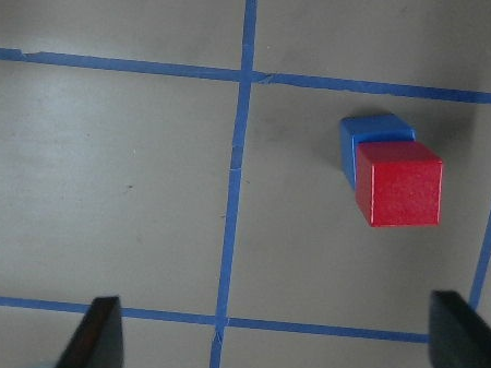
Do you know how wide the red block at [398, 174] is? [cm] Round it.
Roughly 6cm.
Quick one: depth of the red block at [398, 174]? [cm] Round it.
Roughly 35cm.
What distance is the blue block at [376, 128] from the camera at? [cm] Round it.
Roughly 40cm.
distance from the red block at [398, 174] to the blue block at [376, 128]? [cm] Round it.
Roughly 6cm.
